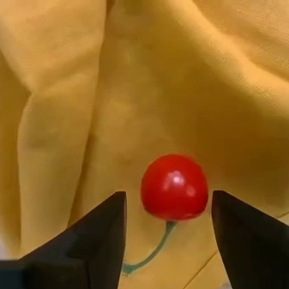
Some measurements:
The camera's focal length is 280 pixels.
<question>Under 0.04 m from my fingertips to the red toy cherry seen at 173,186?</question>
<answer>Yes.</answer>
